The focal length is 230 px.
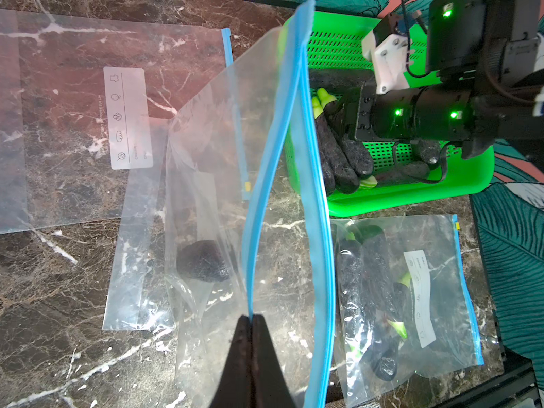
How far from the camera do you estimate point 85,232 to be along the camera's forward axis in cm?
27.3

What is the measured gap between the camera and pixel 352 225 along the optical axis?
0.40 m

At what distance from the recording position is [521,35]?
0.20 metres

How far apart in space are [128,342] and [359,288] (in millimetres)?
332

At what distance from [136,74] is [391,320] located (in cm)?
53.0

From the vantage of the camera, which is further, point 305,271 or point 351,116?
point 305,271

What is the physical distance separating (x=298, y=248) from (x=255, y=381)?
32.2cm

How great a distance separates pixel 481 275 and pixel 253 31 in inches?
26.11

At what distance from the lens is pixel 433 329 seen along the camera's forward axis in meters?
0.44

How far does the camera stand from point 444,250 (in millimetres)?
503

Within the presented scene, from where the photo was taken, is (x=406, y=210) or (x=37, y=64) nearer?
(x=37, y=64)

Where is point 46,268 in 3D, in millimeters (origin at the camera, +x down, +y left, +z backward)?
(73, 273, -254)

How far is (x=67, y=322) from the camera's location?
0.26 m

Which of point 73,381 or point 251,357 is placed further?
point 73,381

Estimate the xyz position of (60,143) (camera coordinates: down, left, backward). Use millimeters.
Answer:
(-73, 276, -270)

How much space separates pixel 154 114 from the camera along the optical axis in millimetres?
318

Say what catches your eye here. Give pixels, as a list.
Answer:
- zip-top bag [213,159]

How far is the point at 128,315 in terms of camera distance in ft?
0.92
